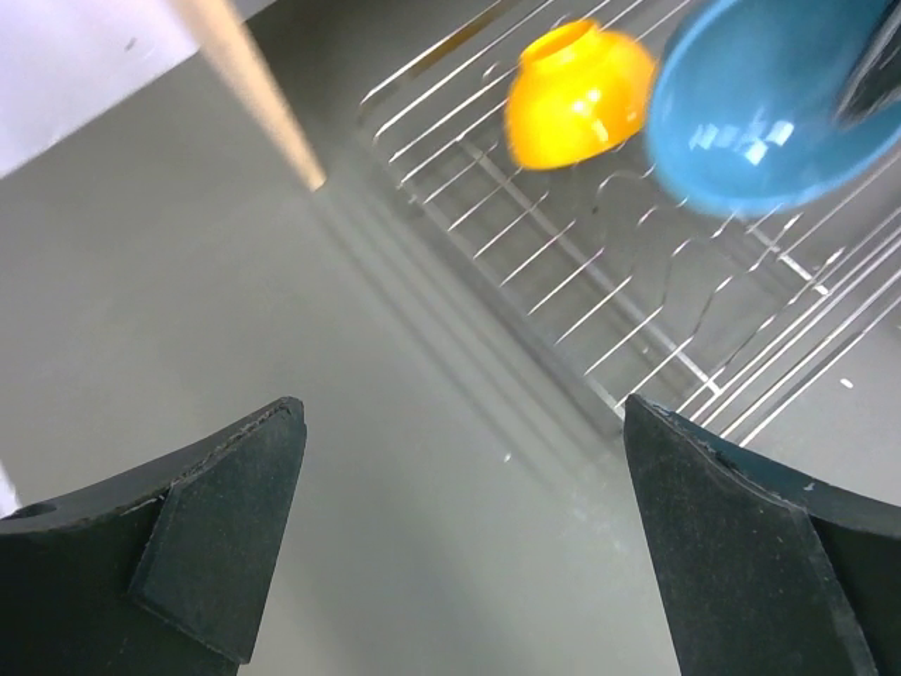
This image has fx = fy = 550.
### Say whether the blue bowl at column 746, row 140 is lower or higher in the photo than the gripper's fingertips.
The blue bowl at column 746, row 140 is higher in the photo.

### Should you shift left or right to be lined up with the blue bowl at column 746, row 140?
From what I can see, right.

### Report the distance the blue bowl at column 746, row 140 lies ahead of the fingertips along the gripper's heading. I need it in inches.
It's 6.7 inches.

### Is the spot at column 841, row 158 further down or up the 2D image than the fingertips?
The spot at column 841, row 158 is further up in the 2D image.

